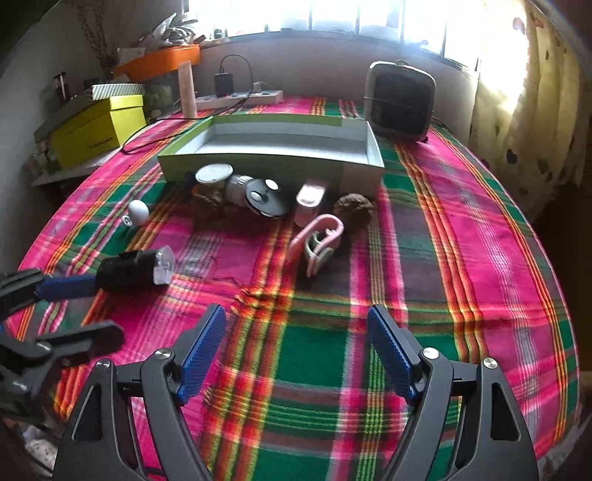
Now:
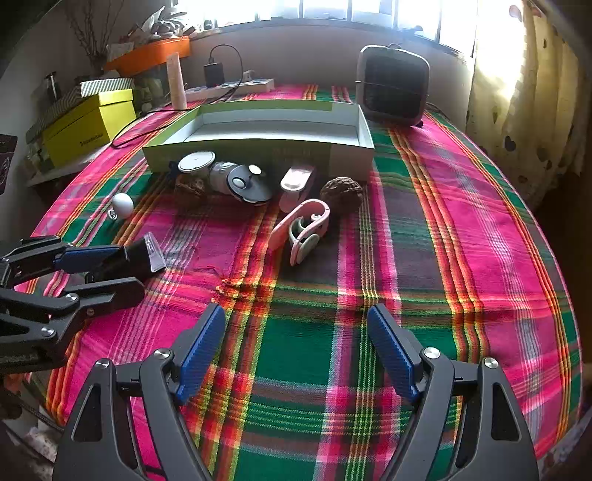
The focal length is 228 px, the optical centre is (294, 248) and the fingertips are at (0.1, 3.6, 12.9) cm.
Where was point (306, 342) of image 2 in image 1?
[322, 347]
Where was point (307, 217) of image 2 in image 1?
[321, 231]
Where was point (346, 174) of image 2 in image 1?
[357, 191]
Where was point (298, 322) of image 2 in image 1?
[314, 330]
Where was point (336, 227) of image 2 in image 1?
[347, 241]
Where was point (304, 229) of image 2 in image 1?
[320, 243]
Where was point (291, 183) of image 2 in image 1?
[307, 199]
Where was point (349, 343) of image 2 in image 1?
[361, 349]
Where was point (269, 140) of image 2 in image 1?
[283, 156]
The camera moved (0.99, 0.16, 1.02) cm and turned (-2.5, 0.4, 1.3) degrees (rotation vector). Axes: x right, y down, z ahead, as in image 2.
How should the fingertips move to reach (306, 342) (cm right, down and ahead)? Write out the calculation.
In image 1: (322, 347)
Lens distortion: too large to triangulate
Estimated depth ≈ 11.2 cm
Right of the camera ≈ 0.7 cm
Down from the camera ≈ 4.9 cm
Offset = (right, down, depth) - fingertips = (0.7, 4.9, 11.2) - (0.1, 3.6, 12.9) = (0.6, 1.3, -1.7) cm
Between the fingers? yes
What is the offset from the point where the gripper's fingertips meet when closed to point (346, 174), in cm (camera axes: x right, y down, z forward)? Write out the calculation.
In image 1: (357, 191)
Lens distortion: small
Corrected for the turn = (357, 191) rotated by (2.5, -0.4, -1.3) degrees = (355, 179)
Shift in x = 355 - 346 = 9 px, too small to triangulate
Estimated depth ≈ 19.3 cm
Right of the camera ≈ 4.7 cm
Down from the camera ≈ -6.6 cm
Offset = (right, down, depth) - fingertips = (4.7, -6.6, 19.3) - (0.1, 3.6, 12.9) = (4.6, -10.2, 6.4) cm
Between the fingers? no
